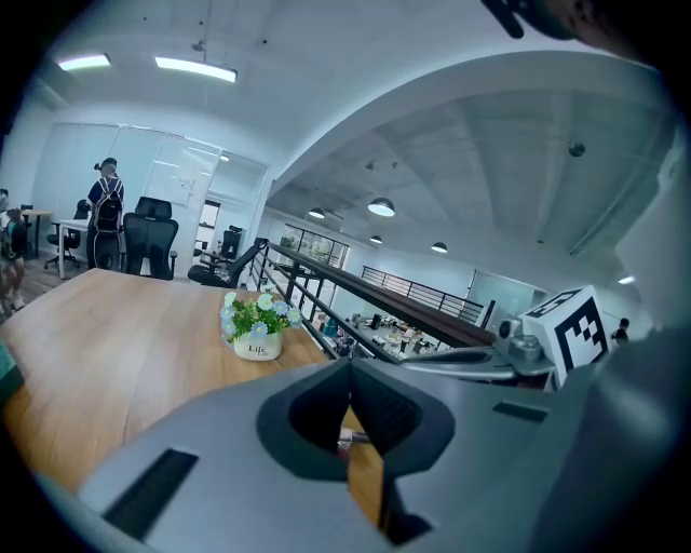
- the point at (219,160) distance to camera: 2.07 m
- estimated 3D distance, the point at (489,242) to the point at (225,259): 7.63 m
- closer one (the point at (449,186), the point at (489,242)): the point at (449,186)
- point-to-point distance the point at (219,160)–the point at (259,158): 0.73 m
